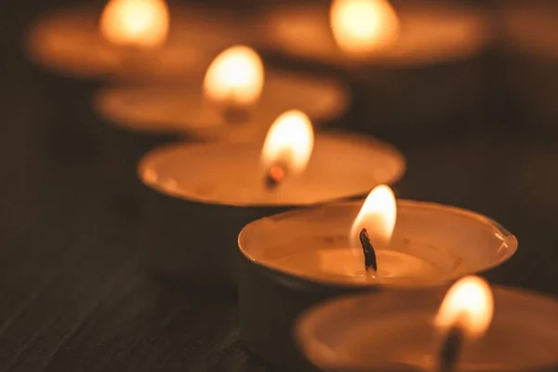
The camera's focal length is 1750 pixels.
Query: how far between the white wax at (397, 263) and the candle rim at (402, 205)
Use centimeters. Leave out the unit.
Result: 0.8
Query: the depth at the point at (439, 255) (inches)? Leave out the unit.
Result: 9.5
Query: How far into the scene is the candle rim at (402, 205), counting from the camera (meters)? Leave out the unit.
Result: 0.243
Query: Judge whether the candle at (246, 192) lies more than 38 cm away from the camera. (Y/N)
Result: N
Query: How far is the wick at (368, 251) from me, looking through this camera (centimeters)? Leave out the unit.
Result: 23.4
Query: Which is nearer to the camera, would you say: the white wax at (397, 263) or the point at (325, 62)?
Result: white wax at (397, 263)
